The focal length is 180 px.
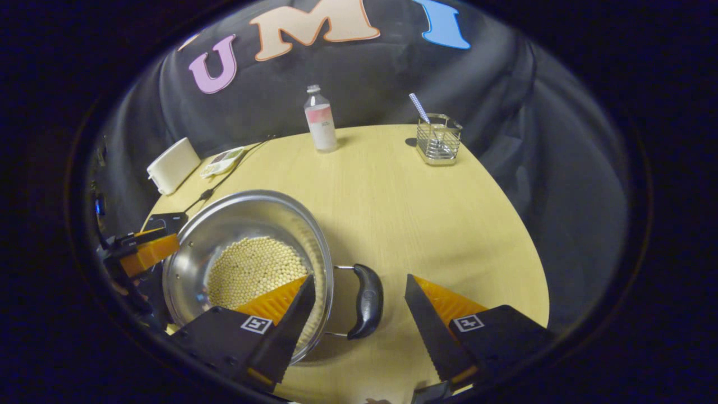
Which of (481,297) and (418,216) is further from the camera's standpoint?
(418,216)

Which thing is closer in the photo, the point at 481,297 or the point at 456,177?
the point at 481,297

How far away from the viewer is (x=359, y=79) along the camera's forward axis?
0.39 metres

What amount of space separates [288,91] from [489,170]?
0.86 m

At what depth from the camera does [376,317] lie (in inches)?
4.85

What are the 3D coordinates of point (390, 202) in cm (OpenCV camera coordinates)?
(5.0, -0.9, 29.4)

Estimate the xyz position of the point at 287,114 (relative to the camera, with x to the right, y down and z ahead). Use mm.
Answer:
(-240, -348, 483)

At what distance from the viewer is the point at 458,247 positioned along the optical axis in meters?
0.22

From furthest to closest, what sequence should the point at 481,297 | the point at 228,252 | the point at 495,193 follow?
the point at 495,193
the point at 228,252
the point at 481,297

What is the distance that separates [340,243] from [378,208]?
0.09m

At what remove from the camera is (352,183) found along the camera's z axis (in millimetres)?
336

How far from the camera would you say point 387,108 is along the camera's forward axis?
1.582 feet

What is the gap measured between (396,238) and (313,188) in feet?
0.62

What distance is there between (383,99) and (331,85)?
0.17 m

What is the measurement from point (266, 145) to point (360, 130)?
0.32 meters

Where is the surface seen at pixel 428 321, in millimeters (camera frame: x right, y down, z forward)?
(42, 80, 84)

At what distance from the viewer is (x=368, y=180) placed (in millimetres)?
337

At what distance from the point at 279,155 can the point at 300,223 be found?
1.158ft

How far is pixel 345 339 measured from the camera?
5.90 inches

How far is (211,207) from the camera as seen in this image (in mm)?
200

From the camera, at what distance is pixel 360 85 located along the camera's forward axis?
410 millimetres

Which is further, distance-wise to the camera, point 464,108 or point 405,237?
point 464,108

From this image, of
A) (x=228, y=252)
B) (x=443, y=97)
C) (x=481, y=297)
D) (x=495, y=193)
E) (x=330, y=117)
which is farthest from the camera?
(x=443, y=97)
